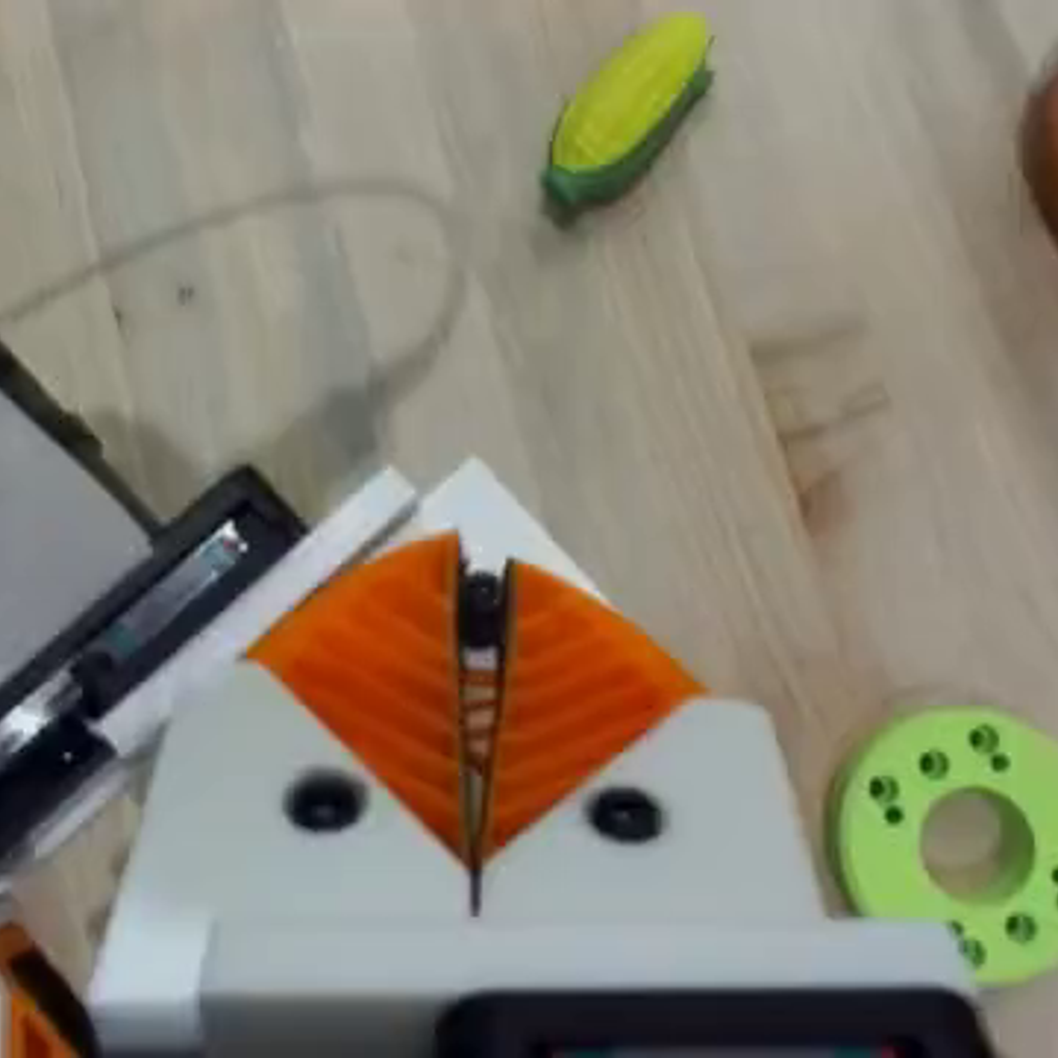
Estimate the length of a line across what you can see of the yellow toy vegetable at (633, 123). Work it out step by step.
True size: about 3.6 cm
Edges: (586, 82), (661, 147)
Apparent size = sqrt((661 - 586)^2 + (147 - 82)^2) = 99 px
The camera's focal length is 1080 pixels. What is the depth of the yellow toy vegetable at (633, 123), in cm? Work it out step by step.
Depth = focal length * true size / apparent size = 1080 * 3.6 / 99 = 39.3 cm
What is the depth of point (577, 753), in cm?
15.2
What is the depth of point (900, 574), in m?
0.391
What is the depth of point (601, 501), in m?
0.395
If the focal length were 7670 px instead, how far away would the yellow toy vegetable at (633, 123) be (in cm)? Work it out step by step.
Depth = focal length * true size / apparent size = 7670 * 3.6 / 99 = 278.9 cm
